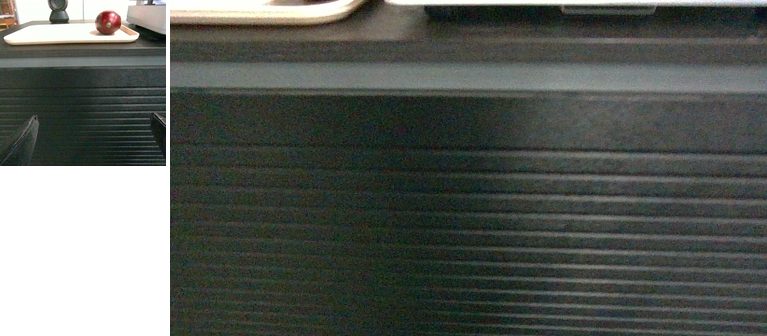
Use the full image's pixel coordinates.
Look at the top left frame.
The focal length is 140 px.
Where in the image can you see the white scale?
[160, 17]

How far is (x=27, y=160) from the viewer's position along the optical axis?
84mm

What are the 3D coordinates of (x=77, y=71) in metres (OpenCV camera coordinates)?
(-0.011, -0.025, 0.297)

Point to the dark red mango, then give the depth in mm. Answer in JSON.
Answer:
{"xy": [108, 22], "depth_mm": 343}

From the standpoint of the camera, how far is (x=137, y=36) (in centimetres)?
29.8

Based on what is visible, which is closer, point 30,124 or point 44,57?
point 30,124

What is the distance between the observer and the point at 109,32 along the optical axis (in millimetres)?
361

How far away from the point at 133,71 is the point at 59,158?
35.6 cm

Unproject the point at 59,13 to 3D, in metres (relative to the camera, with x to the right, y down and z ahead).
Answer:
(-0.115, -0.333, 0.660)

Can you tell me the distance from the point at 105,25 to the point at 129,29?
0.062m

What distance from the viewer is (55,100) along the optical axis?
327mm

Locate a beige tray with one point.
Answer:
(54, 34)

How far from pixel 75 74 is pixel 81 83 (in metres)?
0.025

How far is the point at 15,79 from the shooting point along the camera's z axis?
31.2cm

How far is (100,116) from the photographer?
0.345m

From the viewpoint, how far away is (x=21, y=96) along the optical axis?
0.326m

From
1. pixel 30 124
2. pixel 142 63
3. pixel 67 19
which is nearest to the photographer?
pixel 30 124

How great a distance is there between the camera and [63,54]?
283 mm

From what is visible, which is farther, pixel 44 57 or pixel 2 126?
pixel 2 126

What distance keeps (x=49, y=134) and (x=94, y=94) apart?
17.5cm
